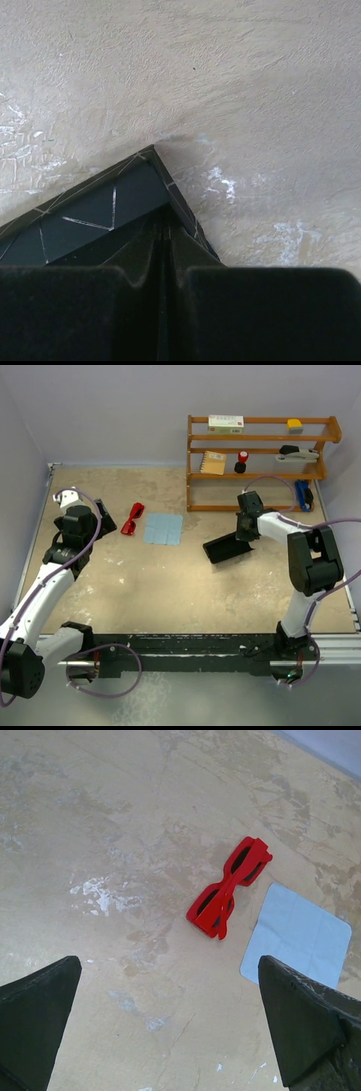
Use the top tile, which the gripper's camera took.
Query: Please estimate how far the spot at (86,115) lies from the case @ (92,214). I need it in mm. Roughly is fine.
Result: 45 mm
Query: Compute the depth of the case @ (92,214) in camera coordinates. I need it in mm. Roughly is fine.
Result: 131 mm
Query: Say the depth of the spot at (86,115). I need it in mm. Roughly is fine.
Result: 132 mm
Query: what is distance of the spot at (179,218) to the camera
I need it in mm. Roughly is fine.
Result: 128 mm
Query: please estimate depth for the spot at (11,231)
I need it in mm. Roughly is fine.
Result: 137 mm
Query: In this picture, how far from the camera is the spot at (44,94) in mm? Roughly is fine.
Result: 127 mm
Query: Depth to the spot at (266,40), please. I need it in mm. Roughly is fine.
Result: 124 mm
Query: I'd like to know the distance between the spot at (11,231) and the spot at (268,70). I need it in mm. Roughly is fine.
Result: 139 mm
